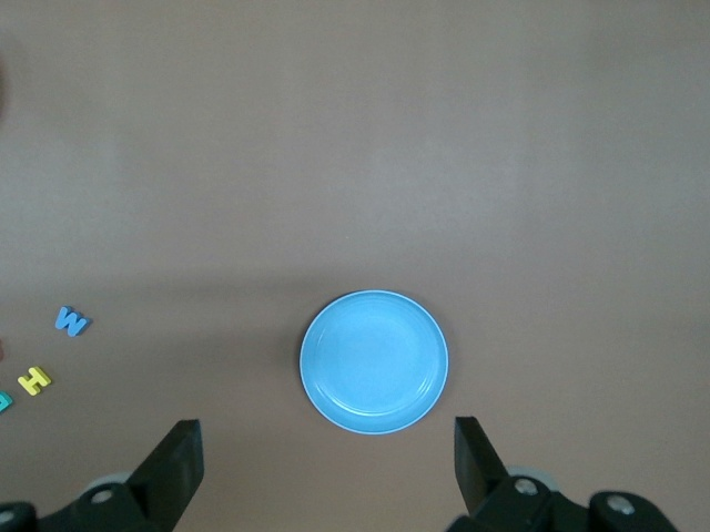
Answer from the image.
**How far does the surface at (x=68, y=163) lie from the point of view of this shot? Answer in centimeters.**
56.8 cm.

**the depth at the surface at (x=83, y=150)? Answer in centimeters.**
56.7 cm.

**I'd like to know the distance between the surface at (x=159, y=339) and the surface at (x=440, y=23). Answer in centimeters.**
56.5 cm.

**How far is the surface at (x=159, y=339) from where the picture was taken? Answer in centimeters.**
58.8 cm.

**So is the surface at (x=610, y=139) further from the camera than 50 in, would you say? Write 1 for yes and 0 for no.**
0

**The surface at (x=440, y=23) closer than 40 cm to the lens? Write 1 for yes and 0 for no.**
0

